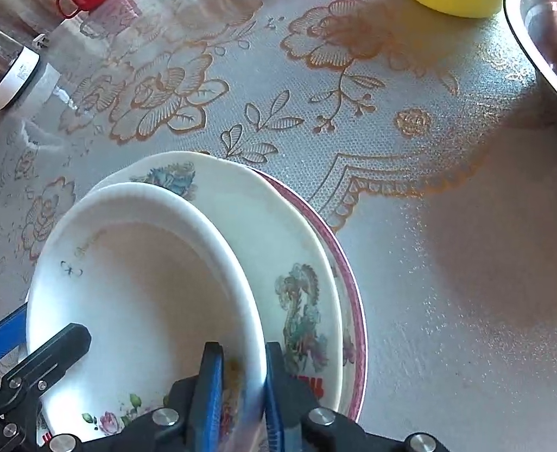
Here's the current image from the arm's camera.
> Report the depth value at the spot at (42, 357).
~11.6 cm
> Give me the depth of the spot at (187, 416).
~7.4 cm
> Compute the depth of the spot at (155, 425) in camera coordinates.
~6.7 cm
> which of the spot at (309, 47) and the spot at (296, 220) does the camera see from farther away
the spot at (309, 47)
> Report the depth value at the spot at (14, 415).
~8.8 cm
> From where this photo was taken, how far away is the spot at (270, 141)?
~19.9 cm
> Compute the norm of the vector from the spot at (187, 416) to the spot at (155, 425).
~0.9 cm
